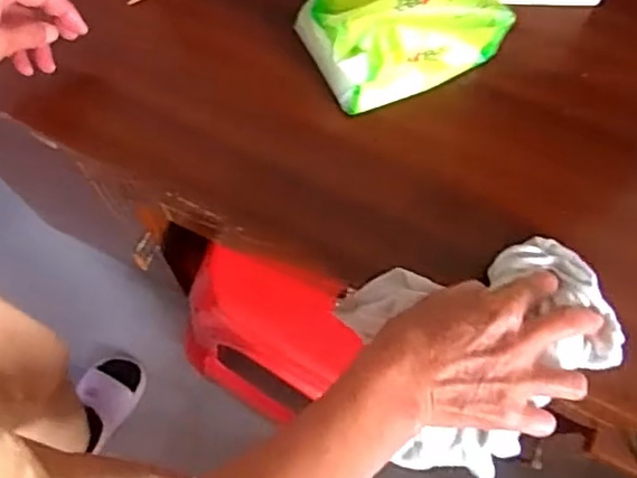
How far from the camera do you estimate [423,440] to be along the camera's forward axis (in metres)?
0.448

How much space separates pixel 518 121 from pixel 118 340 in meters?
0.927

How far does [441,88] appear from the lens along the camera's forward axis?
0.525 meters

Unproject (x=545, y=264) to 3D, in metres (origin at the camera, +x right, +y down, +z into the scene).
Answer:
(0.148, 0.013, 0.465)

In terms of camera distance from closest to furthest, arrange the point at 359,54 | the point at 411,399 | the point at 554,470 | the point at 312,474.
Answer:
the point at 312,474 < the point at 411,399 < the point at 359,54 < the point at 554,470

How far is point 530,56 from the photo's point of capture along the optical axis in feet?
1.752

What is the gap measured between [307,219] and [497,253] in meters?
0.134

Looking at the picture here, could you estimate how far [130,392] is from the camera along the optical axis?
112.6cm

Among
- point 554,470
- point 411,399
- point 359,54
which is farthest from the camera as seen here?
point 554,470

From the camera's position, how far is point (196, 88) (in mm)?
507

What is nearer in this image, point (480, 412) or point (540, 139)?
point (480, 412)

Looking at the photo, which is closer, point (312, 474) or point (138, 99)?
point (312, 474)

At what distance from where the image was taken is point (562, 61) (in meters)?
0.537

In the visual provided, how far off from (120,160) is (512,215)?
0.294m

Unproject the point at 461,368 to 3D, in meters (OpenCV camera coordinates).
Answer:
(0.078, 0.069, 0.397)

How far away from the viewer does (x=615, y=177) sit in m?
0.507

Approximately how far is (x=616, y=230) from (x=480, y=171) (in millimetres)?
98

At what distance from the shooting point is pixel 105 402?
109.7 cm

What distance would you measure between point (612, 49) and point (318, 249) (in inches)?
11.49

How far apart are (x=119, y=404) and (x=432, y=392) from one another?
831mm

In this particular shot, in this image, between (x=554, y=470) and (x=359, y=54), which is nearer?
(x=359, y=54)

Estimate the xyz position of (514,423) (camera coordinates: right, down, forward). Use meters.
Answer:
(0.108, 0.100, 0.409)

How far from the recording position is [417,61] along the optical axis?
0.502m
